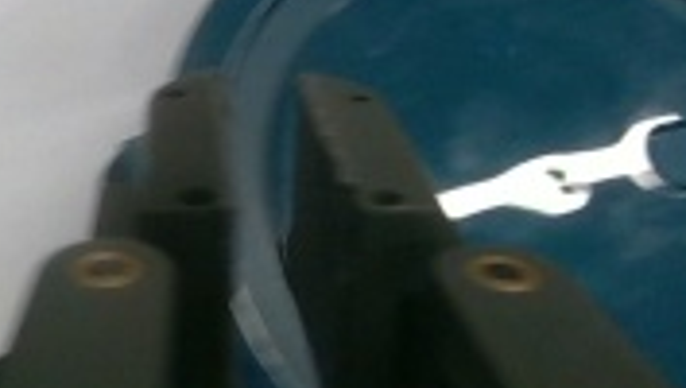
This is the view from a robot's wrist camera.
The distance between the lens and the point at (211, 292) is 87 mm.
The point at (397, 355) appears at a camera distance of 89 mm.
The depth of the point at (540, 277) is 81 mm.
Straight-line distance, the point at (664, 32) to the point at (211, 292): 141 mm.
